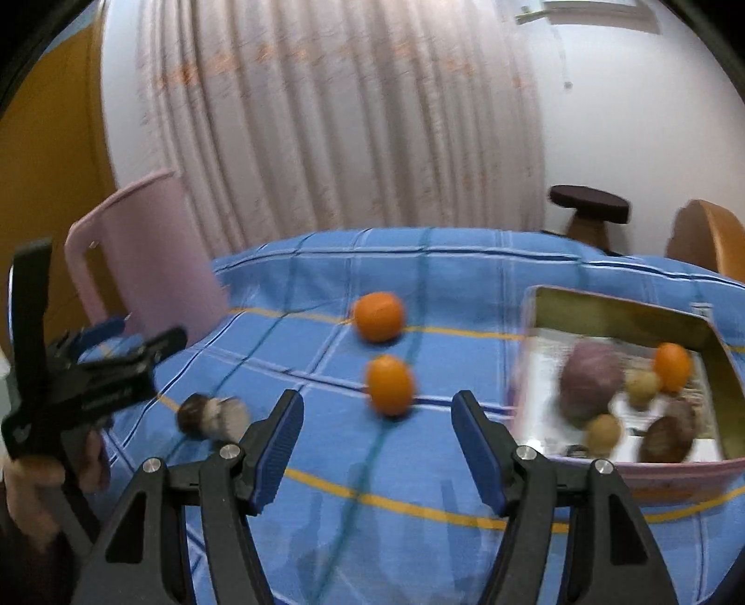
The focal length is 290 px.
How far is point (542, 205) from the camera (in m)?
1.94
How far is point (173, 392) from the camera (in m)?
0.23
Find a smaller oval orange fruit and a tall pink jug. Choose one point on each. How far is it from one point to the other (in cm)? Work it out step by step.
Smaller oval orange fruit: at (390, 385), depth ≈ 17.3 cm
Tall pink jug: at (154, 260), depth ≈ 24.8 cm
Difference across the image ≈ 28.2 cm
Depth difference = 24.8 - 17.3 = 7.5 cm
Straight-line distance = sqrt(difference across the image^2 + depth difference^2) = sqrt(28.2^2 + 7.5^2) = 29.2 cm
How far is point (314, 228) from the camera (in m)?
0.98
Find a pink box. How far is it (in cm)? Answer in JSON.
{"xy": [619, 307], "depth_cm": 16.8}
